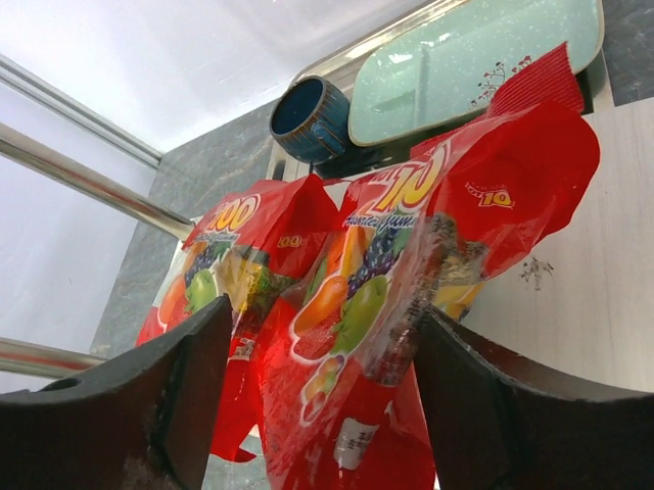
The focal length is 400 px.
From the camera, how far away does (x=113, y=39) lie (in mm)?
565

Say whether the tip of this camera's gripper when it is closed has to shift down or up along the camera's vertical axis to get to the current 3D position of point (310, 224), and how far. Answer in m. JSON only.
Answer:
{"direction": "up", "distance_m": 0.034}

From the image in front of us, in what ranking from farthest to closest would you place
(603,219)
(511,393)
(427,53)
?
(427,53)
(603,219)
(511,393)

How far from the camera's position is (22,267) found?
2.123 feet

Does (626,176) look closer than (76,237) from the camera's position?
Yes

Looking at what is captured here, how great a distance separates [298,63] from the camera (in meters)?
0.55

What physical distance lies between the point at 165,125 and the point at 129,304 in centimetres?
33.6

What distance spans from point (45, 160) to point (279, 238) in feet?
0.80

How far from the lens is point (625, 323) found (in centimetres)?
17.6

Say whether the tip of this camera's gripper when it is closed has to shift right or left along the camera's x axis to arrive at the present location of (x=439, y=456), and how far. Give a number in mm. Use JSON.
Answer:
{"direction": "right", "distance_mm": 31}

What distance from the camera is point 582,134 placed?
126 mm

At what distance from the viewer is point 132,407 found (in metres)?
0.07

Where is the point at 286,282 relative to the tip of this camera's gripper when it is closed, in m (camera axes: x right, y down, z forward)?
(-0.021, 0.001, 0.087)

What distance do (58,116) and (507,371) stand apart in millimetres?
852

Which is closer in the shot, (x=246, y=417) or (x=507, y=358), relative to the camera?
(x=507, y=358)

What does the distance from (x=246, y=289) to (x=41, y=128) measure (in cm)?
68.4

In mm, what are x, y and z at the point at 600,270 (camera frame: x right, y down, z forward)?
(133, 12, 191)

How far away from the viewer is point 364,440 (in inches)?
4.97

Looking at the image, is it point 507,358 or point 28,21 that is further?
point 28,21

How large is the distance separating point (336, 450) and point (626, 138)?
219mm

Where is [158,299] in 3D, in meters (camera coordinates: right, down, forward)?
(-0.121, 0.039, 0.289)

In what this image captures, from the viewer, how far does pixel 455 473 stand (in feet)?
0.30

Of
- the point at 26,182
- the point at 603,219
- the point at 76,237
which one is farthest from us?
the point at 76,237

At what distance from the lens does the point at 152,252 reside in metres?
0.64

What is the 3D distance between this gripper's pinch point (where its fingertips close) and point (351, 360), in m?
0.03

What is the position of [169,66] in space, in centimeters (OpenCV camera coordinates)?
(-23.5, -26.9, 59.6)

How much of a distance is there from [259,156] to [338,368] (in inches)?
17.88
